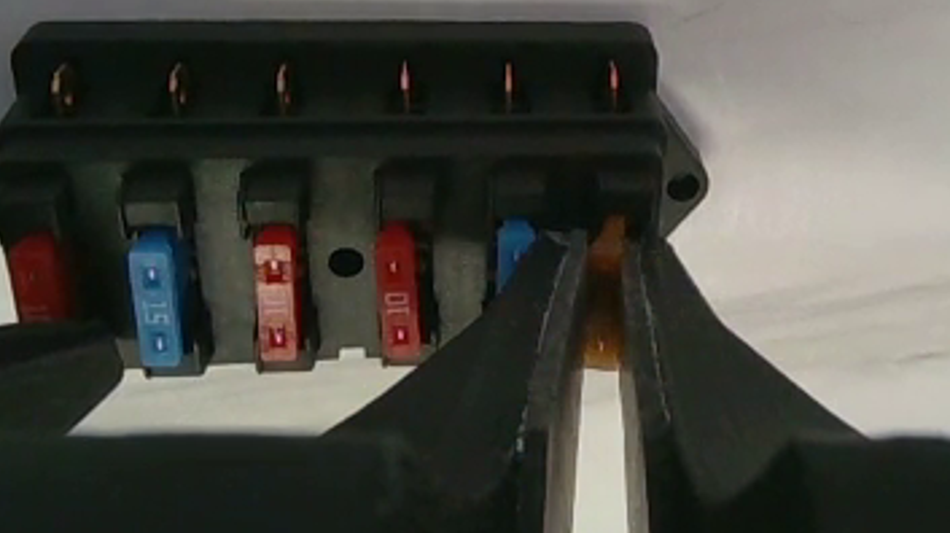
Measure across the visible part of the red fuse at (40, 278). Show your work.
True size ≈ 1.2 cm
Edge pixels: (32, 235), (49, 323)
Apparent size = √((49 - 32)² + (323 - 235)²) = 90 px
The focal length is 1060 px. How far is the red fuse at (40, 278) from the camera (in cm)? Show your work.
Distance = focal length × true size / apparent size = 1060 × 1.2 / 90 = 14.1 cm
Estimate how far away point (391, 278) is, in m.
0.142
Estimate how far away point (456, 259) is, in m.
0.149
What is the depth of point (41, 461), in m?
0.033
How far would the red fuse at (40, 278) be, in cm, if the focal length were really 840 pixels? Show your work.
Distance = focal length × true size / apparent size = 840 × 1.2 / 90 = 11.2 cm
